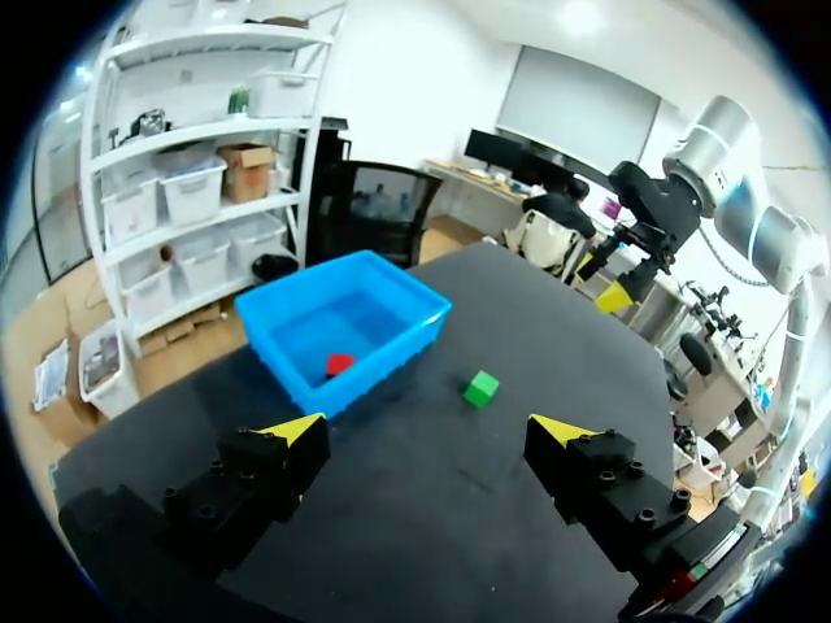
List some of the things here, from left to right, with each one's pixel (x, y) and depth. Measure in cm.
1. white plastic storage box: [201, 256]; 93.1 cm
2. cardboard box: [246, 178]; 90.9 cm
3. white plastic storage box: [255, 236]; 126.0 cm
4. red cube: [338, 364]; 28.9 cm
5. blue plastic bin: [360, 304]; 42.2 cm
6. black mesh office chair: [382, 209]; 112.7 cm
7. green cube: [482, 390]; 32.2 cm
8. black computer monitor: [504, 153]; 263.9 cm
9. black computer monitor: [531, 169]; 255.8 cm
10. white office chair: [544, 243]; 182.3 cm

